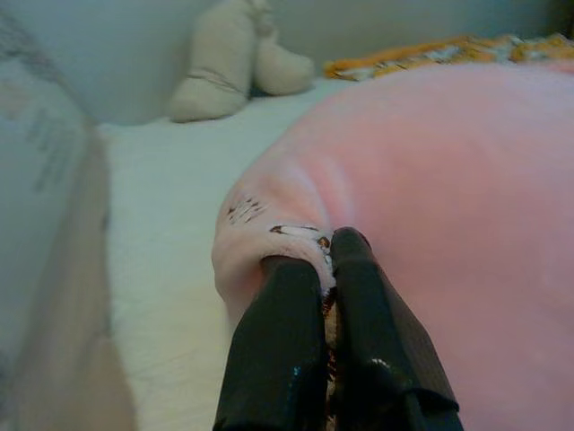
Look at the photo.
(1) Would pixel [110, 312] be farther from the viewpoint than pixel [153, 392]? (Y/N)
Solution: Y
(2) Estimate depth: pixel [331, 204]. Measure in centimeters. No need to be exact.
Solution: It's about 11 cm away.
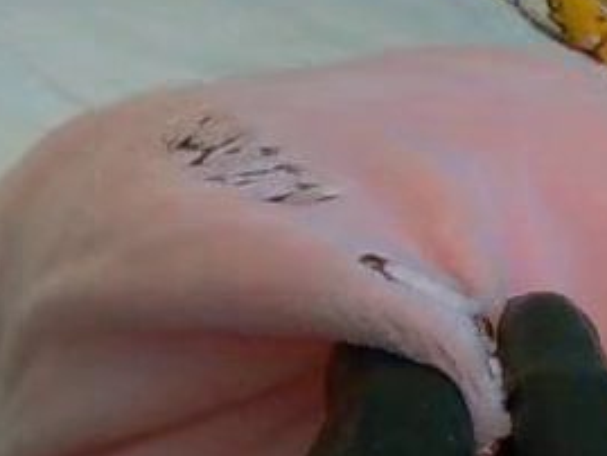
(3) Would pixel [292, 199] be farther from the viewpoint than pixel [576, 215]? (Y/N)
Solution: N
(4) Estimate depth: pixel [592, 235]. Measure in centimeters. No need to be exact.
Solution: It's about 12 cm away.
